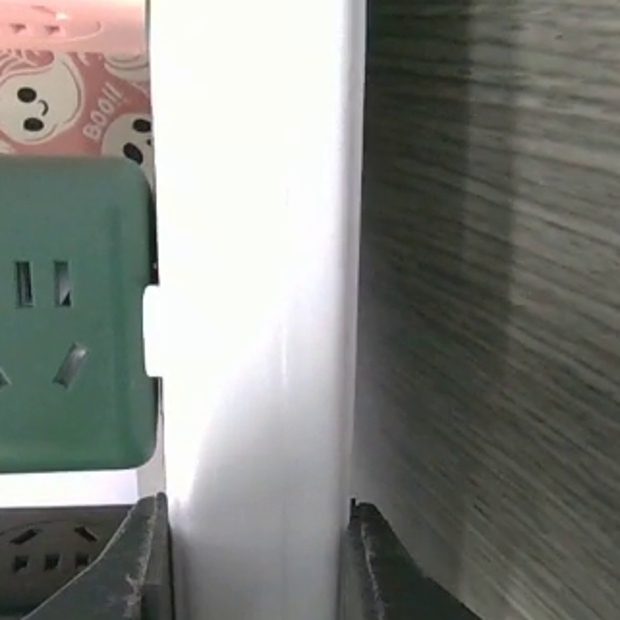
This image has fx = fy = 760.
Q1. Which direction, right or left, in the image should the black plug be carried to place it onto the white power strip?
A1. right

Q2. The arm must reach the black plug, starting from the white power strip; which direction across the image is that, left or right?
A2. left

Q3. To get the white power strip sharp after focusing on the black plug, would the focus have to move farther out?
A3. no

